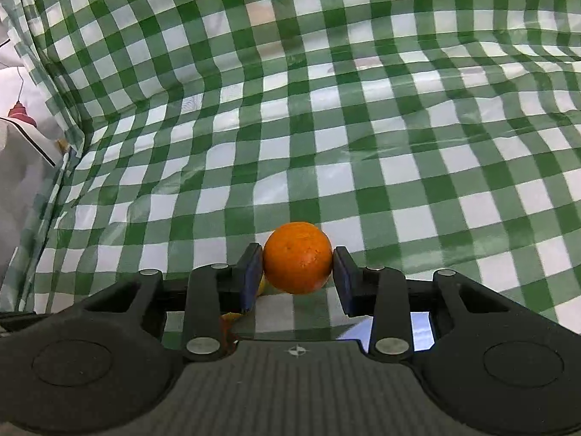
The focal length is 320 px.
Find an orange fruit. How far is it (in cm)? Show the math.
Position in the image: (297, 252)
Endpoints: (297, 222), (297, 293)
Apparent size = 293 - 222 = 71 px
Actual size ≈ 3.3 cm
Depth = focal length × actual size / apparent size = 320 × 3.3 / 71 = 14.9 cm
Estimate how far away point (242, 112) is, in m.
0.388
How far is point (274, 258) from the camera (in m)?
0.139
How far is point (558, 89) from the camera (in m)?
0.294
